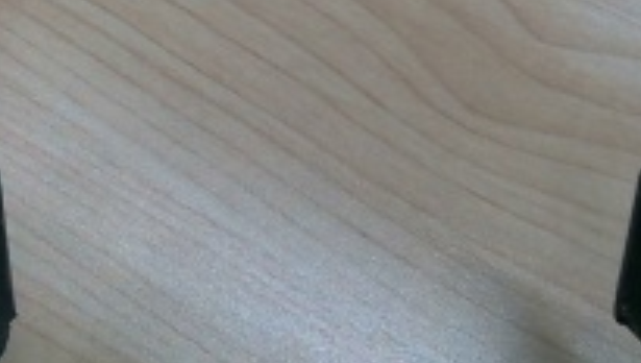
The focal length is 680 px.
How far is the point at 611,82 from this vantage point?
0.144m

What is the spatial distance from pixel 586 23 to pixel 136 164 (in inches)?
3.94

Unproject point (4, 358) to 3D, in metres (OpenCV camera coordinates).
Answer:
(-0.052, 0.029, 0.108)

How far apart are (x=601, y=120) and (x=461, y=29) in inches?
1.32

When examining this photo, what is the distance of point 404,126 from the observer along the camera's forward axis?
135 mm

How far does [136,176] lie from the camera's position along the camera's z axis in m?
0.126

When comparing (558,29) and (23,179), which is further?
(558,29)

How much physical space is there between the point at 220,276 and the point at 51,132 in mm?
45

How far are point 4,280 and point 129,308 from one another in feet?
0.112

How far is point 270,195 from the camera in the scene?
12.6 centimetres

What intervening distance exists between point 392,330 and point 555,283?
0.098 ft

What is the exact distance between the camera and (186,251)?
119 mm

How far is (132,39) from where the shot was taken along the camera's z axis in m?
0.140

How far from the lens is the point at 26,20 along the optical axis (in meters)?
0.141

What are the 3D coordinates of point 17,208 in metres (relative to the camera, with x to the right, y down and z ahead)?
(-0.056, 0.005, 0.121)

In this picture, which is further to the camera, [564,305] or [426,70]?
[426,70]

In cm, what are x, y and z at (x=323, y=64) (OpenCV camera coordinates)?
(0.0, -2.4, 14.1)

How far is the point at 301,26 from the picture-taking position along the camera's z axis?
0.477ft

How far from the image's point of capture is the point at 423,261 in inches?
4.80
